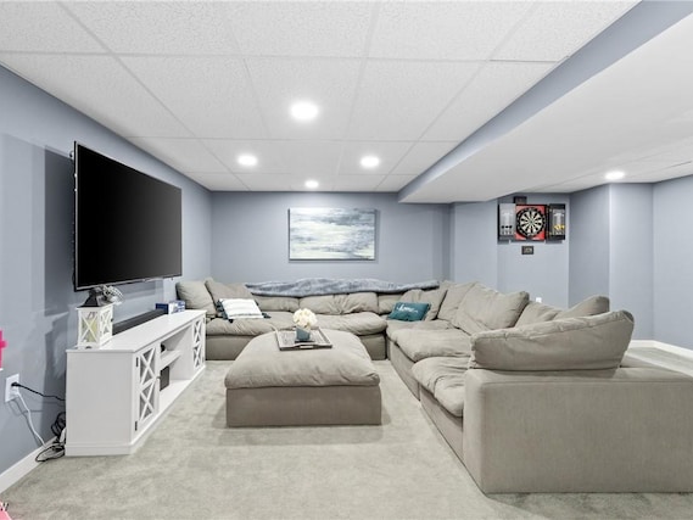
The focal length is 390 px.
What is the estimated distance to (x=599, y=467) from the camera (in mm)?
2094

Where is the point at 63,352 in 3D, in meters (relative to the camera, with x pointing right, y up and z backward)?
(-1.91, -0.63, -2.57)

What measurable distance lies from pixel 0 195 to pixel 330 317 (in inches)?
149

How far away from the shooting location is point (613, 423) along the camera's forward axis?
2.09 metres

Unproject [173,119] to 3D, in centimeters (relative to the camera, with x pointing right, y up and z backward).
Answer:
(-130, 105, -289)

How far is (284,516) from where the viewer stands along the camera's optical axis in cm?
186

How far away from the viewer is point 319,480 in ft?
7.15

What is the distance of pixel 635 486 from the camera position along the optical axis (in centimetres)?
211

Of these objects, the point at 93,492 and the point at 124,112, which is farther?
the point at 124,112

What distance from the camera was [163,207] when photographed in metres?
3.77

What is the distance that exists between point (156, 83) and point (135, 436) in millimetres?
2225

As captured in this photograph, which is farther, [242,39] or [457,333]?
[457,333]

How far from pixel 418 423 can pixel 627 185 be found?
187 inches

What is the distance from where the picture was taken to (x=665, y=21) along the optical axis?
5.08 feet

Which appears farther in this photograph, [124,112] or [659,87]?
[124,112]

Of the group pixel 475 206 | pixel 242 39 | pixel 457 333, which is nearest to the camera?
pixel 242 39

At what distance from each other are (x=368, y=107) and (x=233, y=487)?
8.08ft

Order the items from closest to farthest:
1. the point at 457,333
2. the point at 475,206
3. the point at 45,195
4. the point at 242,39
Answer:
the point at 242,39, the point at 45,195, the point at 457,333, the point at 475,206

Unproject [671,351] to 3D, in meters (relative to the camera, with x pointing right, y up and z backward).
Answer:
(4.24, -1.19, -5.31)

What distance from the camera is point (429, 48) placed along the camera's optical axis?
75.6 inches

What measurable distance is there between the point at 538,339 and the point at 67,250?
2.99 m

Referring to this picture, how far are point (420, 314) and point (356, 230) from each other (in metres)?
1.82

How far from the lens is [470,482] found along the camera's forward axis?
2178mm
